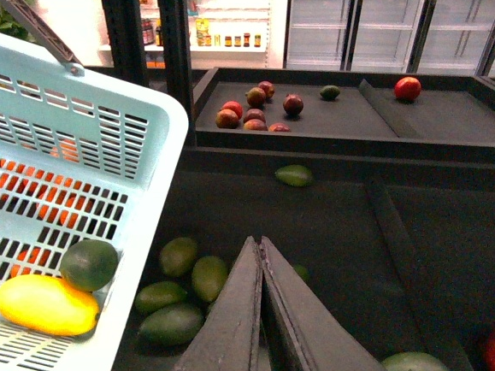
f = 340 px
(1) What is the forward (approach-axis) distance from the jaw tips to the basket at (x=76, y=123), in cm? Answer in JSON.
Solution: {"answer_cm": 29.4}
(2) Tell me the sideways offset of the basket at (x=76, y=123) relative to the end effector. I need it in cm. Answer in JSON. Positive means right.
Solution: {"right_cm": -17.9}
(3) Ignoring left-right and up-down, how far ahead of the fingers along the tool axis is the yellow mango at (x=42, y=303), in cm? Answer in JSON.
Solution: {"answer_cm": 16.6}
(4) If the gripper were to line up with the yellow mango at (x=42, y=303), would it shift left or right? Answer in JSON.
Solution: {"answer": "left"}
